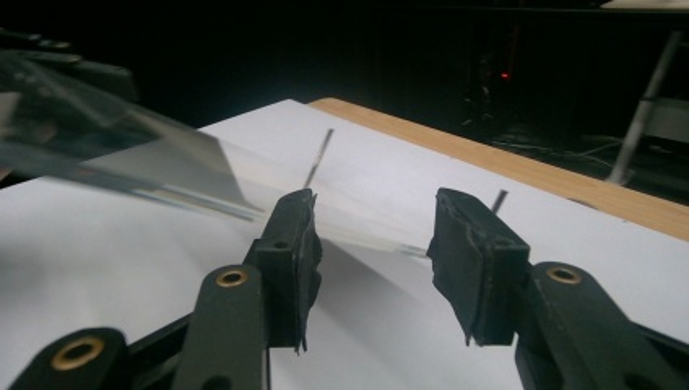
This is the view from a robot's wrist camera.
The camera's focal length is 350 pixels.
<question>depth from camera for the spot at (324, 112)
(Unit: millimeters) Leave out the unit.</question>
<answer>649</answer>
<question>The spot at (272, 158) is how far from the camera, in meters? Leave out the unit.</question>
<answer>0.509</answer>
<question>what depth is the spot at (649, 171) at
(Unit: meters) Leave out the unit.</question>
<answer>1.570</answer>
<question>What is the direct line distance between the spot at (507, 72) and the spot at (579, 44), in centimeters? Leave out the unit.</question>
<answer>40.0</answer>
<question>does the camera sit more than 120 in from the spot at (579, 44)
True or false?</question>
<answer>False</answer>
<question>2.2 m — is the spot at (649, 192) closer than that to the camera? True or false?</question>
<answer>True</answer>
